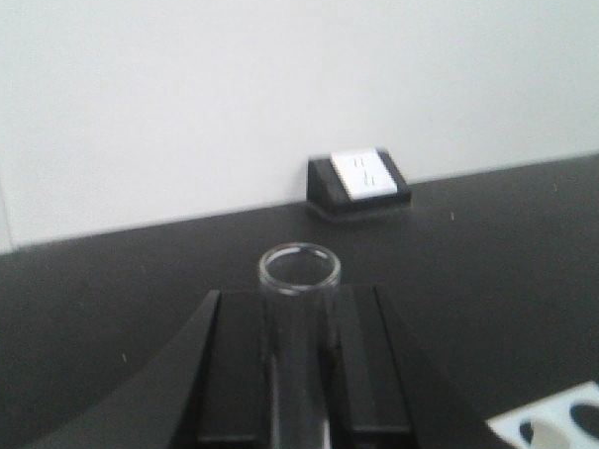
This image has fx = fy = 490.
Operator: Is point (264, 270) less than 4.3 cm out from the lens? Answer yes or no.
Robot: No.
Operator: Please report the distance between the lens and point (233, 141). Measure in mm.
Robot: About 701 mm from the camera.
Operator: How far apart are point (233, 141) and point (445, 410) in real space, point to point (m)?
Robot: Looks like 0.652 m.
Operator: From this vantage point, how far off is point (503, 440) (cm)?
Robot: 7.1 cm.
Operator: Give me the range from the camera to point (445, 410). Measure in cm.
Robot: Approximately 7.7 cm.
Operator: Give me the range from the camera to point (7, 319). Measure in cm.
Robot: 48.2 cm or so.
